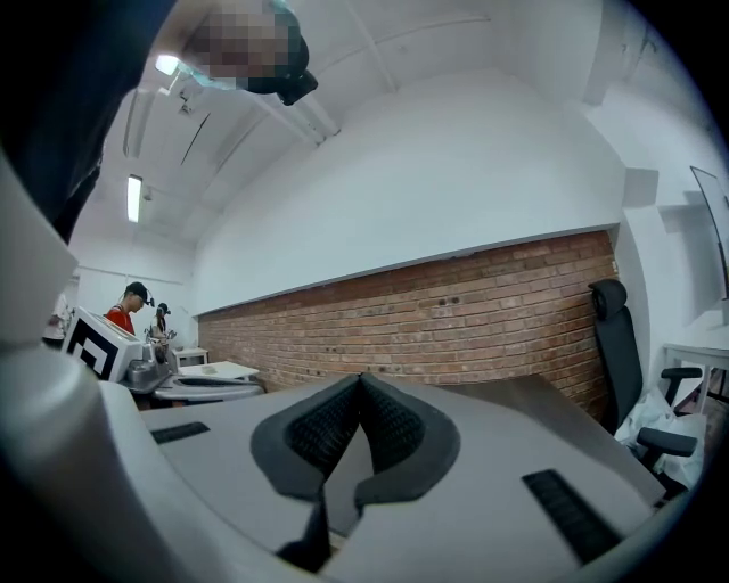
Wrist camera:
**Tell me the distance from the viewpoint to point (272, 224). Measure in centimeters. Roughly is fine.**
148 cm, roughly.

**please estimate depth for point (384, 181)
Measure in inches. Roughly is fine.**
It's roughly 39 in from the lens.

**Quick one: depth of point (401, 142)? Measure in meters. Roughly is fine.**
Its depth is about 0.97 m.

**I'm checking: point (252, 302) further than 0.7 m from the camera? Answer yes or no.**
Yes.

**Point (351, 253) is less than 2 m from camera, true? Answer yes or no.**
Yes.

